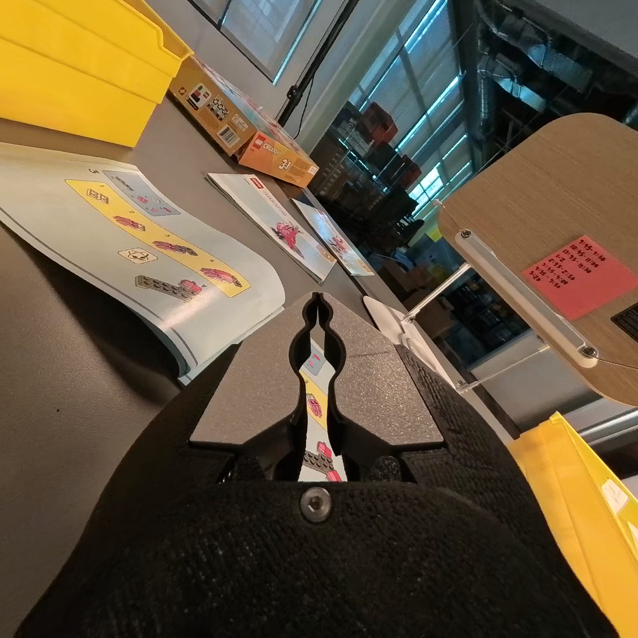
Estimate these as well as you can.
### farther from camera: the spot at [595, 149] or the spot at [88, 31]?
the spot at [595, 149]

### Who's closer to the camera, the spot at [444, 433] or the spot at [539, 256]?
the spot at [444, 433]

### Which one's further back, the spot at [39, 304] or the spot at [66, 477]?
the spot at [39, 304]

### What depth would a depth sensor at the camera report for the spot at [128, 116]? No need to be exact.
23 centimeters

